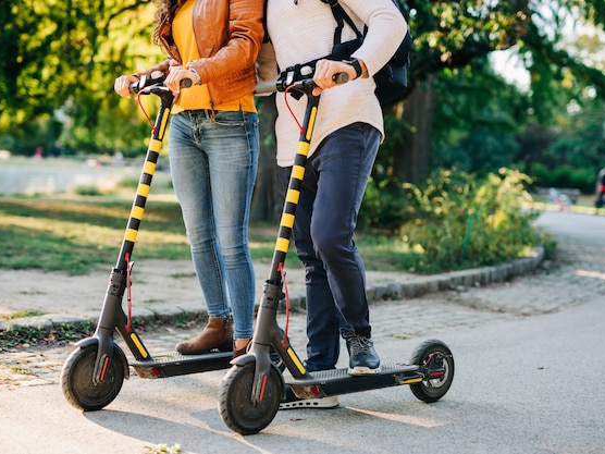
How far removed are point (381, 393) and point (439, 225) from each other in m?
7.65

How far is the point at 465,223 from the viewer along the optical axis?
36.4 ft

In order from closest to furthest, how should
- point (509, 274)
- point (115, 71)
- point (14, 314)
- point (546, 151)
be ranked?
point (14, 314)
point (509, 274)
point (115, 71)
point (546, 151)

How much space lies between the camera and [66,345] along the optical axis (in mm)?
5352

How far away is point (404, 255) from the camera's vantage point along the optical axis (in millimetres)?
10302

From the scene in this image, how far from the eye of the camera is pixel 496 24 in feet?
37.4

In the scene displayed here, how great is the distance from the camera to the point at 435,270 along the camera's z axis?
30.9ft

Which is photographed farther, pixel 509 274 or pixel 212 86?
pixel 509 274

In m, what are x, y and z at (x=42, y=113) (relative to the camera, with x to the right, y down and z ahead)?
(-5.89, -2.57, 19.31)

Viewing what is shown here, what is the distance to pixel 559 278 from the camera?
10.2 meters

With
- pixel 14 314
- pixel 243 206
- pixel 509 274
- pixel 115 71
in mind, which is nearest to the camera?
pixel 243 206

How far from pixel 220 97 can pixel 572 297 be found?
5.70 metres

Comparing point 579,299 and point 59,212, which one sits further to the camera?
point 59,212

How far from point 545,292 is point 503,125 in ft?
35.1

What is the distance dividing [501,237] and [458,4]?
3.22 metres

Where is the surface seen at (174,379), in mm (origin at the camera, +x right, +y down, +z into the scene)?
(-703, 838, 4668)

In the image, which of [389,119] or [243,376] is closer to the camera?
[243,376]

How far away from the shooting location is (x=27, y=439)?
136 inches

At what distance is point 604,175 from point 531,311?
22.0 meters

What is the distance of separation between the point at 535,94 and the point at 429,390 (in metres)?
12.5

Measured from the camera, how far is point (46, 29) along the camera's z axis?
16.2m

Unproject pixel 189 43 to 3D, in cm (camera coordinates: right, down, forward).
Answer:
(-56, -92, 424)

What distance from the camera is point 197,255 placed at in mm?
4505
